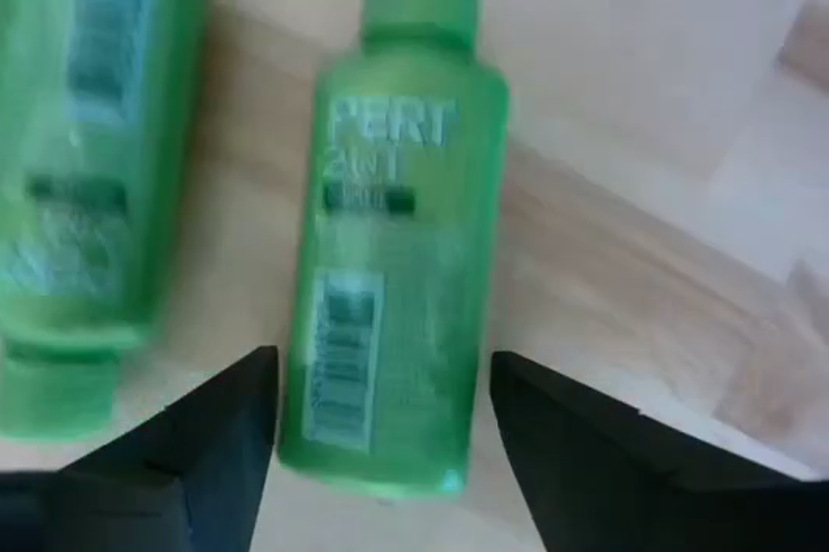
In 3D, how far are the fingertips from the green tube at (409, 98)? I need it in centimeters. -> About 5.5 centimeters.
